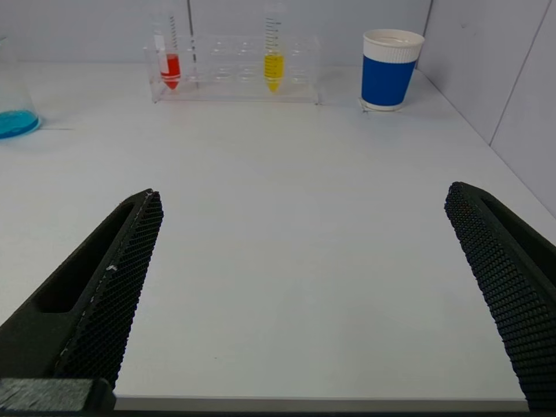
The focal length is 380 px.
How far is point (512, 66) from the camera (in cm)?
41.1
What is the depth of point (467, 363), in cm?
23.1
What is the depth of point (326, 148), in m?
0.441
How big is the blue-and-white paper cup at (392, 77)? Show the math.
True size: about 11.0 cm
Endpoints: (391, 110), (394, 29)
Size in the image = sqrt((394 - 391)^2 + (110 - 29)^2) = 81 px
